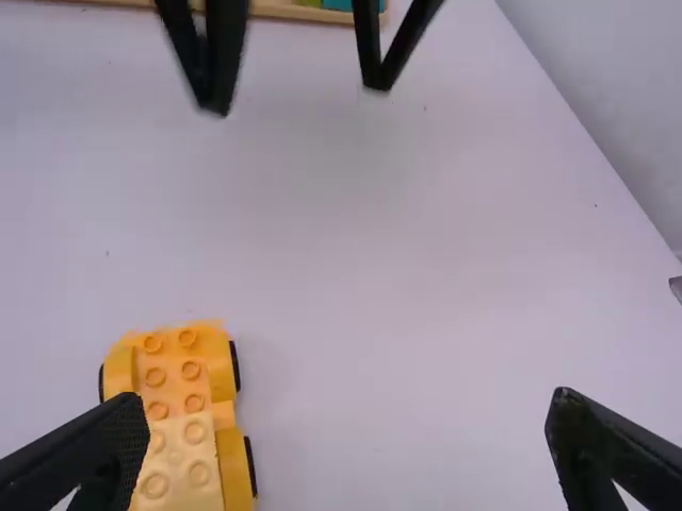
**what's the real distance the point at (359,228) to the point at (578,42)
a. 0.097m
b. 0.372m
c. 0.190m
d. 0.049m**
b

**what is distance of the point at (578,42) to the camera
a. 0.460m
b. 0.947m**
a

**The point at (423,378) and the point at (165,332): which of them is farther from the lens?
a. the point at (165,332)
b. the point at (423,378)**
b

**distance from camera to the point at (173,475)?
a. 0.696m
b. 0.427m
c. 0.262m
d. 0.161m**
d

